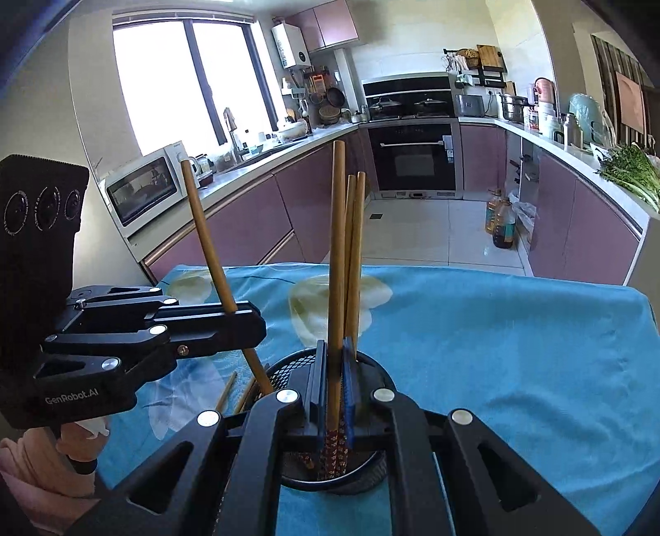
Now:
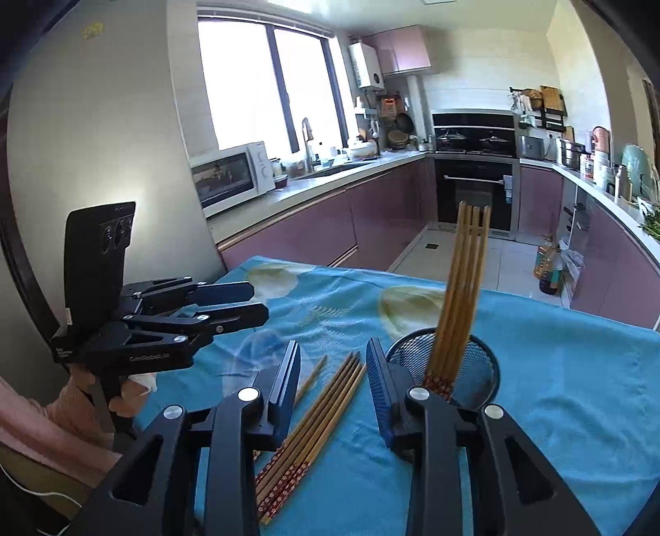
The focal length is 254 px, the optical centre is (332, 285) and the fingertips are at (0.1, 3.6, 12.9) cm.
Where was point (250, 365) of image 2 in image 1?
[170, 391]
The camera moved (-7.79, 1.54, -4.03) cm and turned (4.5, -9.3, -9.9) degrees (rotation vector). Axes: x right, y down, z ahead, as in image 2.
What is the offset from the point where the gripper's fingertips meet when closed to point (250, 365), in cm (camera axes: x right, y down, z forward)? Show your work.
Match in image 1: (170, 391)
Lens distortion: too large to triangulate
Depth by eye ≈ 32.3 cm
Right of the camera ≈ -11.3 cm
Down from the camera ≈ 11.0 cm
Offset = (right, down, depth) − fingertips = (-11.3, 11.0, 32.3) − (0.1, 3.6, 12.9) = (-11.4, 7.4, 19.4) cm
Between the fingers? no
